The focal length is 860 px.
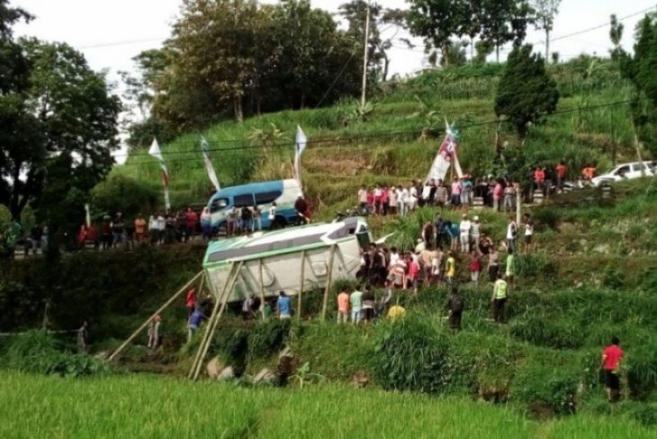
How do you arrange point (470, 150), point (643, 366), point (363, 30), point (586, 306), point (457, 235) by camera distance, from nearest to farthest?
point (643, 366) < point (586, 306) < point (457, 235) < point (470, 150) < point (363, 30)

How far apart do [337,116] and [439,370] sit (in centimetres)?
2353

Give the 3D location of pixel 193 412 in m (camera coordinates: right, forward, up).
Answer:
(-2.08, 13.12, -2.95)

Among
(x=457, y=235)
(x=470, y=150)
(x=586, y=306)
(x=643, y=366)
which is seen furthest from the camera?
(x=470, y=150)

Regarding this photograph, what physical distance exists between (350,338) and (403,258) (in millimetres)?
3211

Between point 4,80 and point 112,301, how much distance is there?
7280 millimetres

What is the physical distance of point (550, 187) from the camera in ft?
88.0

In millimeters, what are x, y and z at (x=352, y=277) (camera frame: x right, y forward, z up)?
(629, 22547, -1519)

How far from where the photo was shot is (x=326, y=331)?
20141 mm

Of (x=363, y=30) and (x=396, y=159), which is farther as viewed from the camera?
(x=363, y=30)

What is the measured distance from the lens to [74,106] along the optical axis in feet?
97.1

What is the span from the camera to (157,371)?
20891 millimetres

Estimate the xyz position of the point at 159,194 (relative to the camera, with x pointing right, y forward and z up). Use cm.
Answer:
(-683, 3462, 102)

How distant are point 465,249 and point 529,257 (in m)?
1.83

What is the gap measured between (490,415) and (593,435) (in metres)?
1.91

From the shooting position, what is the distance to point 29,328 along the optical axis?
973 inches

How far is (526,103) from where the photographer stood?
93.9ft

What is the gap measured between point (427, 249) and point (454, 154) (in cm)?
582

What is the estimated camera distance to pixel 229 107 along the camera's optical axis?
43562 millimetres

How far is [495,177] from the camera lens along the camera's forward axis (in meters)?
27.7

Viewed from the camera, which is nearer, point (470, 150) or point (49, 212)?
point (49, 212)

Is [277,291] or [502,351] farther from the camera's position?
[277,291]

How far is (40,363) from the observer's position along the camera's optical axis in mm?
19219
